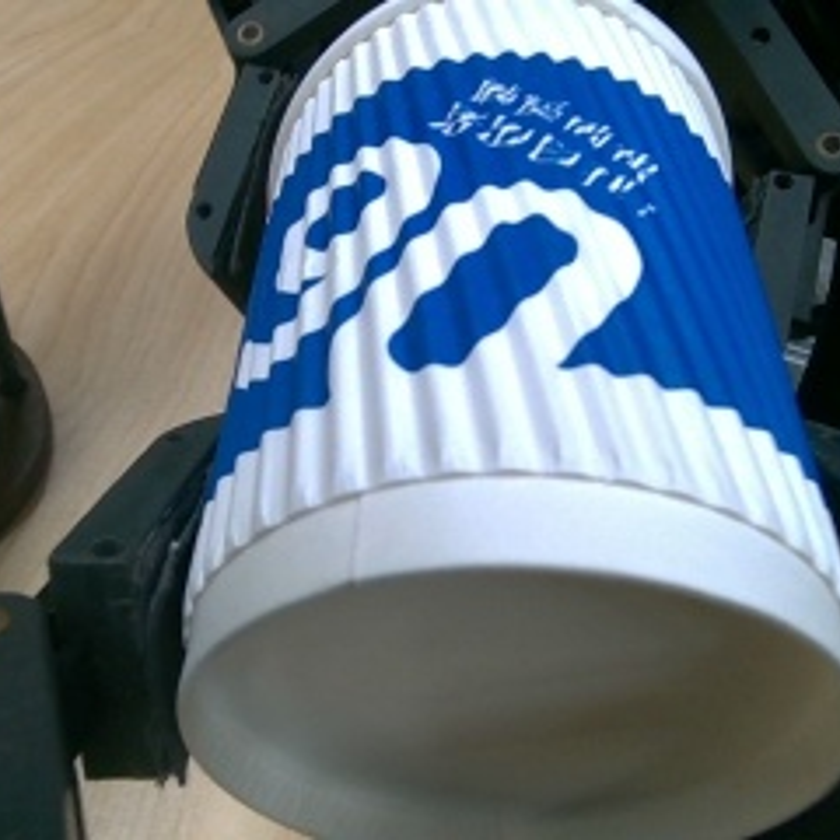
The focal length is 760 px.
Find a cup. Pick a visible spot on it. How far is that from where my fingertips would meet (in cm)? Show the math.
Where the fingertips would meet: at (482, 470), depth ~ 11.4 cm
Cup: at (523, 621), depth ~ 5.6 cm
Ahead = object depth - fingertip depth = 5.6 - 11.4 = -5.8 cm
Right of the fingertips ~ -0.2 cm
Down from the fingertips ~ 0.7 cm
Total distance = sqrt(ahead**2 + right**2 + down**2) = sqrt((-5.8)**2 + (-0.2)**2 + 0.7**2) = 5.8 cm
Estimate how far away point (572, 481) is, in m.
0.054
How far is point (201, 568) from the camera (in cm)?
6.5
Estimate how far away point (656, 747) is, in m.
0.071
